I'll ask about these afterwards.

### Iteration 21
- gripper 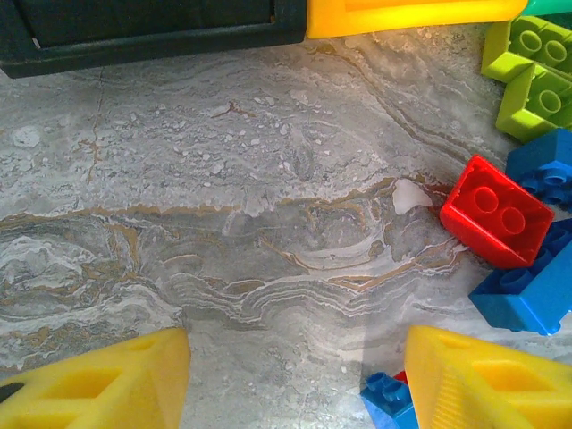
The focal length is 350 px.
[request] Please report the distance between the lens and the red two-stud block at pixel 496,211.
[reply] around 16.3 cm

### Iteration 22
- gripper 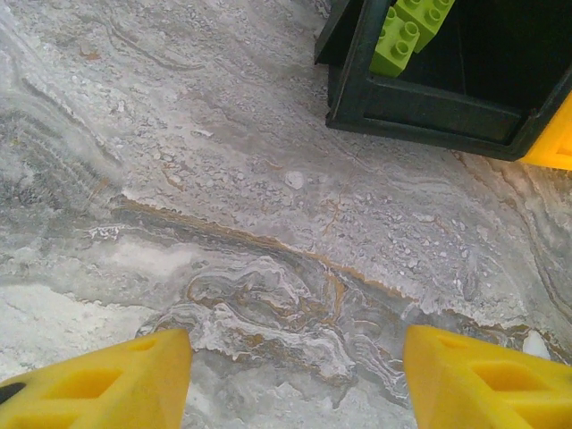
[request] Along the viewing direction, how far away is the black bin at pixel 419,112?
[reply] around 17.4 cm
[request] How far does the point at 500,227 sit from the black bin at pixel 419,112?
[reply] around 10.5 cm
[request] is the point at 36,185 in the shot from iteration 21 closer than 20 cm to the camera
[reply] yep

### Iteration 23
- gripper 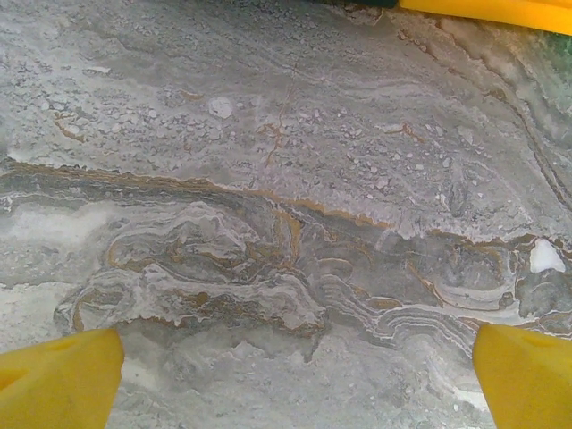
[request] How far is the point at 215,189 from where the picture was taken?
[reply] around 15.2 cm
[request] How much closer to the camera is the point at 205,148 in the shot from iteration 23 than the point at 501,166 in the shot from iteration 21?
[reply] 4.1 cm
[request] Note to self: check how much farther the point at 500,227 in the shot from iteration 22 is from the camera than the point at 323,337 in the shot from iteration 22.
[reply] around 4.8 cm
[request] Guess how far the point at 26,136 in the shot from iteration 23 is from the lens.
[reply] around 14.0 cm
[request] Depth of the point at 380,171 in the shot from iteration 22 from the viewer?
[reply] around 20.8 cm
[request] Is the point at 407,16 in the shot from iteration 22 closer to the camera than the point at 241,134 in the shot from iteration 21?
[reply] nope
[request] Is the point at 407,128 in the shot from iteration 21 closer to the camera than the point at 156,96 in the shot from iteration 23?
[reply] nope
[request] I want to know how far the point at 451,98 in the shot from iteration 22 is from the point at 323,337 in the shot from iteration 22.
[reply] around 13.5 cm
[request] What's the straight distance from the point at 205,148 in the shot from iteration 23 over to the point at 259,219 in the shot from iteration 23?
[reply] around 3.9 cm
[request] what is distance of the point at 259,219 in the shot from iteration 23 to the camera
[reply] around 15.3 cm
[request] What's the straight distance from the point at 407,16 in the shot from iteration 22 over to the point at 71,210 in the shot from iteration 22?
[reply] around 21.5 cm
